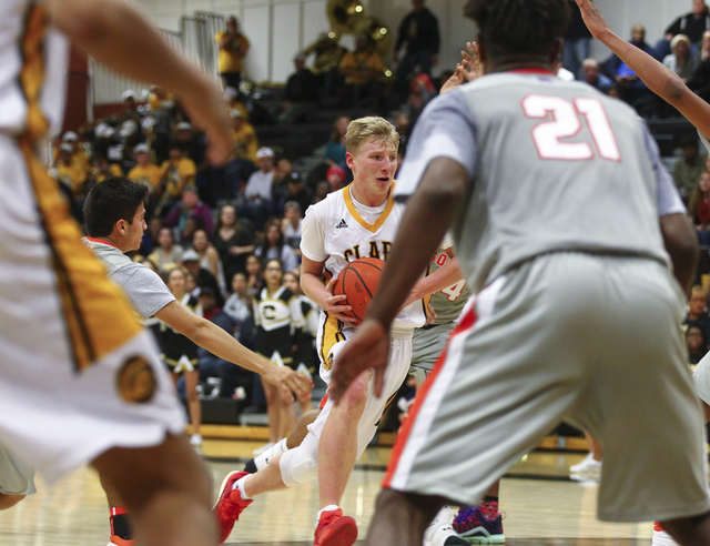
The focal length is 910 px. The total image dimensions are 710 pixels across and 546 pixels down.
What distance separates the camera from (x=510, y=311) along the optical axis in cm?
222

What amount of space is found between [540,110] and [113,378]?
1.27 m

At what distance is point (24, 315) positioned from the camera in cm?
181

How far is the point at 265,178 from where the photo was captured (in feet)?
52.6

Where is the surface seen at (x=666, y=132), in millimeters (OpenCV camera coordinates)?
(4772, -2152, 14008)

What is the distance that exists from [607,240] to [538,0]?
0.68 meters

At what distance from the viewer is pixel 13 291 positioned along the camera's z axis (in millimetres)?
1809

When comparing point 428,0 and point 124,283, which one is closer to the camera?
point 124,283

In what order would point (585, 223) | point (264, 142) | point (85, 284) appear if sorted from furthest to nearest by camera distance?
1. point (264, 142)
2. point (585, 223)
3. point (85, 284)

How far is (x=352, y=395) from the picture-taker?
4.47 m

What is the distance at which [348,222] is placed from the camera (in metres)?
5.04

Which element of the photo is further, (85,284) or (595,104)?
(595,104)

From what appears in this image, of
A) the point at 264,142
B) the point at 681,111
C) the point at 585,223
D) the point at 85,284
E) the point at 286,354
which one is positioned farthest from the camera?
the point at 264,142

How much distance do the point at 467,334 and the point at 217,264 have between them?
1215cm

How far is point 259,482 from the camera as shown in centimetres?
483

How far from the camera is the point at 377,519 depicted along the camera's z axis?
2223 mm

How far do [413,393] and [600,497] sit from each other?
875 centimetres

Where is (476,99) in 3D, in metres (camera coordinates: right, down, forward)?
(0.32, -0.45, 2.39)

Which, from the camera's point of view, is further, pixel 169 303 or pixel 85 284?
pixel 169 303

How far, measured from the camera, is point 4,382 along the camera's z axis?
1824 millimetres

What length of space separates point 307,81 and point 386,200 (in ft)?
48.9

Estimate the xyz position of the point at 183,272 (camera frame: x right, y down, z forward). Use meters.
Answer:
(-2.30, -0.01, 12.23)

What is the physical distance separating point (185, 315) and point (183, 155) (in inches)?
553
